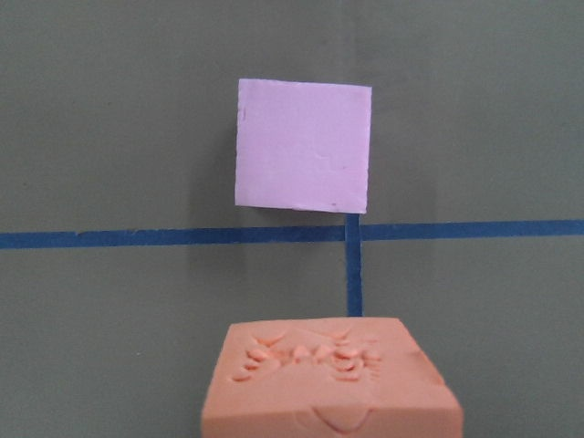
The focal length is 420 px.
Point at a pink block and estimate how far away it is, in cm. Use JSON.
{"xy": [303, 131], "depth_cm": 19.7}
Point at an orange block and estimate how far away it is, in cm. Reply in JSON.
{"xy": [348, 378], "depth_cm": 11.2}
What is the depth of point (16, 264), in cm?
25.4
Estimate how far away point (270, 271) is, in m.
0.259
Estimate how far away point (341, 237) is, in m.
0.259
